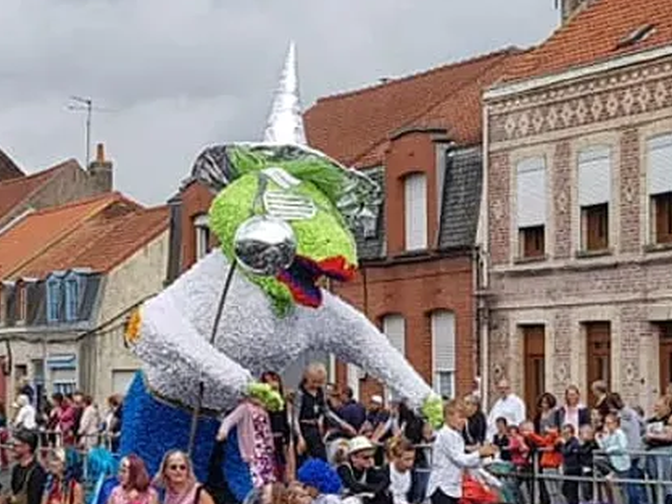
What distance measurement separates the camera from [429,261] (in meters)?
36.4

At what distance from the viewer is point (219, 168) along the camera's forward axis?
48.2 feet

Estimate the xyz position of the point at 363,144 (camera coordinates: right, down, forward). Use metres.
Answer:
(0.56, -2.21, 41.58)

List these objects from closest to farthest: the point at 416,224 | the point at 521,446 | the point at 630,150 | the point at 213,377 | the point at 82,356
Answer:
1. the point at 213,377
2. the point at 521,446
3. the point at 630,150
4. the point at 416,224
5. the point at 82,356

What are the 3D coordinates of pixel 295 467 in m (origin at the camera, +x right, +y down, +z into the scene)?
(-0.29, 1.57, 14.64)

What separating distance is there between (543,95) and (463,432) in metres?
10.00

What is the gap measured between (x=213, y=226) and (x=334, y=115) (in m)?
31.3

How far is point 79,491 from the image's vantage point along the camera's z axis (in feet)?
48.5

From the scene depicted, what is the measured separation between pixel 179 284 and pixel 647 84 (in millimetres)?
18232

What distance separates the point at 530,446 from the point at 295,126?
32.9 ft

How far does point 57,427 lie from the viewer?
3464 cm

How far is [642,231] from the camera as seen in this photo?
1228 inches

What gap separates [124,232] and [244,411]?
37.3 m

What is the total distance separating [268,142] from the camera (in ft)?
47.4

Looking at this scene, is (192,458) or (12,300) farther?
(12,300)

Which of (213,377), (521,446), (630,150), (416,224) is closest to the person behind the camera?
(213,377)

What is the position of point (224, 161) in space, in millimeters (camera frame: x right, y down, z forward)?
(-804, -651, 14629)

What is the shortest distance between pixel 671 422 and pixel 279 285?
10555mm

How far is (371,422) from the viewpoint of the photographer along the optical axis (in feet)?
81.9

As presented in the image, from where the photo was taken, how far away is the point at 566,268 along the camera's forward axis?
32.9 meters

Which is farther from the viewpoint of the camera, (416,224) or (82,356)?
(82,356)

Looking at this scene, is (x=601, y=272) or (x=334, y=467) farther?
(x=601, y=272)

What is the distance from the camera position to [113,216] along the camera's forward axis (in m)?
56.2
